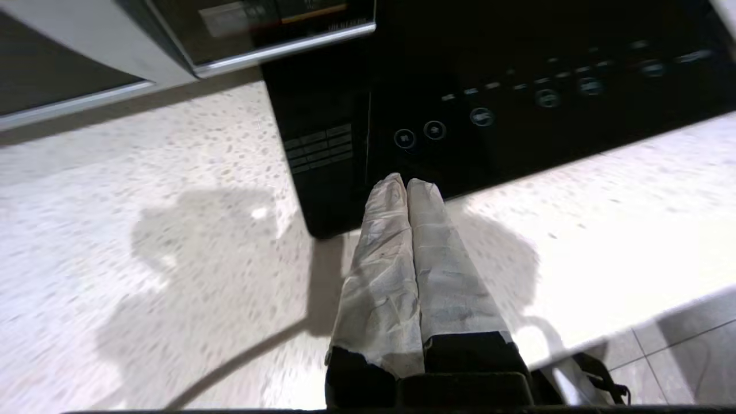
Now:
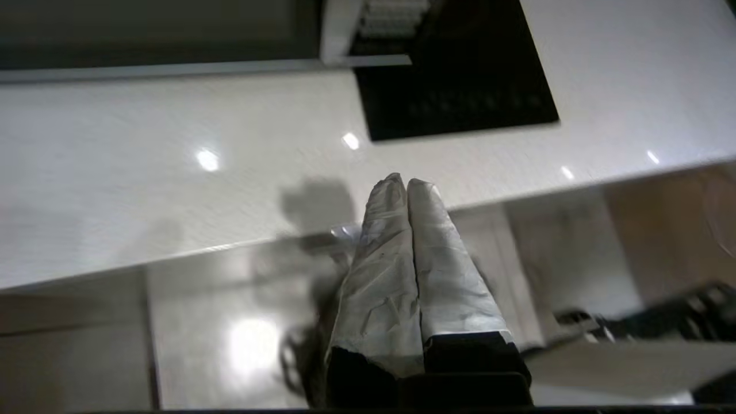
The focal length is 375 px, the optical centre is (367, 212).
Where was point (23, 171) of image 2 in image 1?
out of view
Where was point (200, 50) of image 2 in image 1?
out of view
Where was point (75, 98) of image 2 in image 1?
out of view
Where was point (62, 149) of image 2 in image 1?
out of view
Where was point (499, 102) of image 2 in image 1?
[599, 92]
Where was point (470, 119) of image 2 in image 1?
[537, 145]
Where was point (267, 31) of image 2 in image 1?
out of view
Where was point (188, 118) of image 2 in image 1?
out of view
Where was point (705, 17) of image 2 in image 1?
out of view
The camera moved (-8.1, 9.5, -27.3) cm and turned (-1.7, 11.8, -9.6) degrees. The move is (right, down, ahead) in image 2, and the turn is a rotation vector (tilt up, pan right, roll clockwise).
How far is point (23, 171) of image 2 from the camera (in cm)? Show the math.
Match in image 1: out of view, so can't triangulate
Depth by eye ≈ 36.9 cm
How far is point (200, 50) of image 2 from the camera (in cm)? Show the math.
Match in image 1: out of view, so can't triangulate
Depth by eye ≈ 39.2 cm
